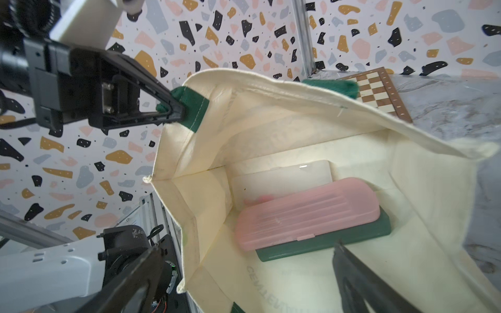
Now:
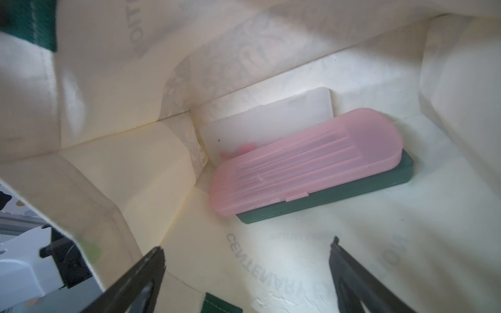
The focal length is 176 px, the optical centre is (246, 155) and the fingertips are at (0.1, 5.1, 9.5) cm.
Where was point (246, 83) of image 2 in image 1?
[271, 152]
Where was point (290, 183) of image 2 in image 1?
[301, 225]
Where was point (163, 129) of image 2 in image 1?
[211, 176]
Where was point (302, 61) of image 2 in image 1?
[310, 143]
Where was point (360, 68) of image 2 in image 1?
[350, 152]
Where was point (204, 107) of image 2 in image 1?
[236, 164]
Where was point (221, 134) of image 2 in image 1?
[247, 185]
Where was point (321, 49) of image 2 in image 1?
[323, 138]
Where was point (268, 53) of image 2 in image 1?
[289, 136]
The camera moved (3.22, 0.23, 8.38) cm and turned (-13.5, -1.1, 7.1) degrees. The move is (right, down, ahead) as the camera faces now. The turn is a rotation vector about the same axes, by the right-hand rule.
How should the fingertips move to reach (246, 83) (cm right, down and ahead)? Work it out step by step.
In image 1: (271, 152)
Lens distortion: small, but non-square pixels can throw off triangulation
Depth by eye ≈ 23.6 cm
Right of the camera ≈ -0.1 cm
Down from the camera ≈ -9.0 cm
From the fingertips = (right, down, depth) - fingertips = (-0.1, -9.0, 23.6) - (0.1, 5.1, 9.5) = (-0.2, -14.1, 14.1) cm
Between the fingers? no
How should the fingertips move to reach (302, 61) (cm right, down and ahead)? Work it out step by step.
In image 1: (310, 143)
Lens distortion: small, but non-square pixels can throw off triangulation
Depth by eye ≈ 21.8 cm
Right of the camera ≈ 7.0 cm
Down from the camera ≈ -10.8 cm
From the fingertips = (right, down, depth) - fingertips = (7.0, -10.8, 21.8) - (0.1, 5.1, 9.5) = (6.9, -15.9, 12.3) cm
Between the fingers? no
